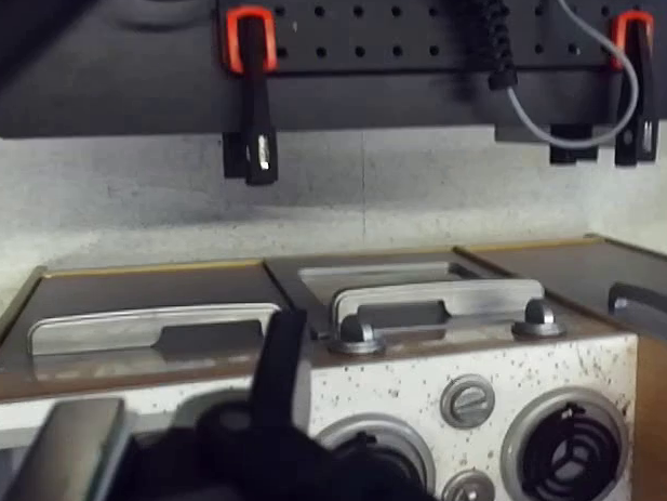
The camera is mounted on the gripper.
Input: Estimate the camera's range to the desk near (x=121, y=92).
A. 0.495 m
B. 0.259 m
Output: A
Input: What is the distance between the camera and point (x=466, y=262)?
A. 1.118 m
B. 2.337 m
Output: A
Input: I'd like to know how much farther point (x=99, y=153) is than point (x=81, y=49) from where the camera is.
A. 0.257 m
B. 1.167 m
C. 0.425 m
D. 0.705 m
Output: D
Input: How far is point (x=277, y=496) from me, looking through this camera?
A. 0.097 m
B. 0.161 m
C. 0.058 m
Output: A
